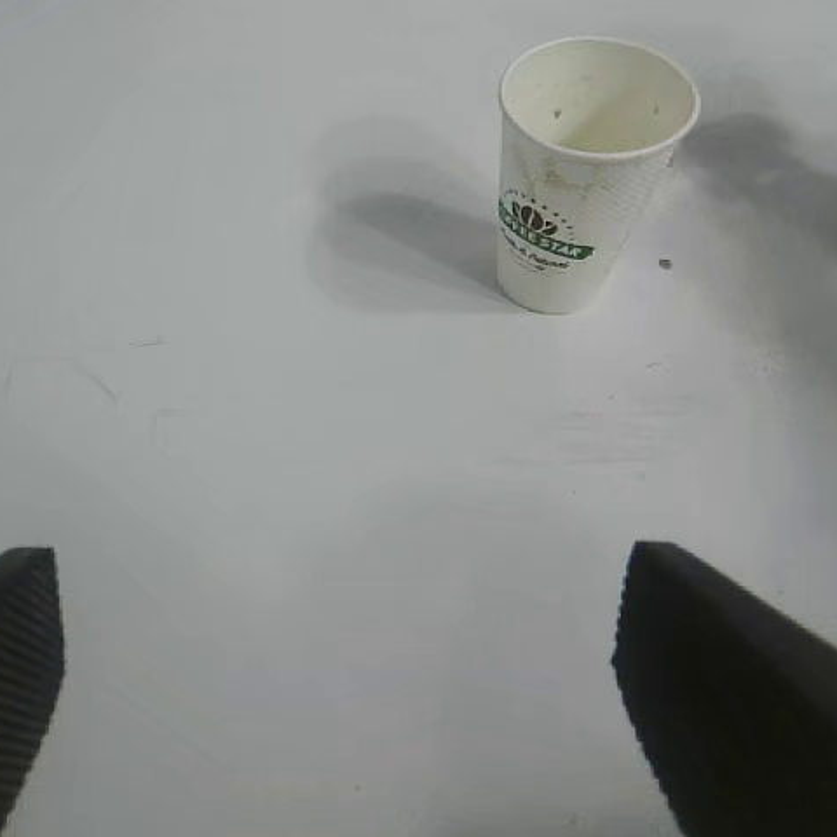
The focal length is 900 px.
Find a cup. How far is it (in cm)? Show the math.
Pixel: (595, 108)
Edges: (498, 275), (630, 44)
Apparent size = sqrt((630 - 498)^2 + (275 - 44)^2) = 266 px
Real size: about 12.9 cm
Distance from the camera = focal length * real size / apparent size = 900 * 12.9 / 266 = 43.6 cm
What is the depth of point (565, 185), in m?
0.403
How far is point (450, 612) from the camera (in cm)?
39.0
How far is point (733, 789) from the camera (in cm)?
9.5
